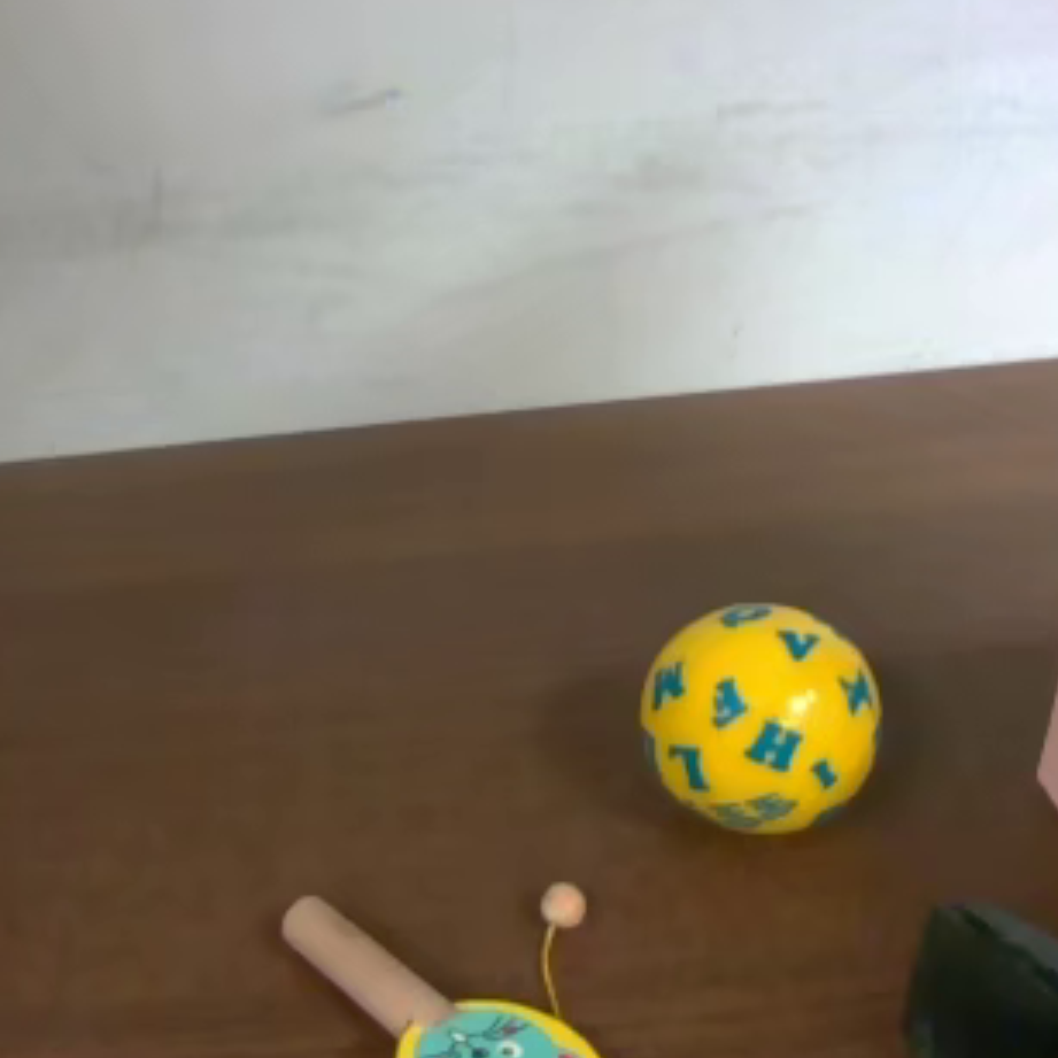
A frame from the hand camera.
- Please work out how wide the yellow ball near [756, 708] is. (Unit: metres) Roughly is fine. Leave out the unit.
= 0.07
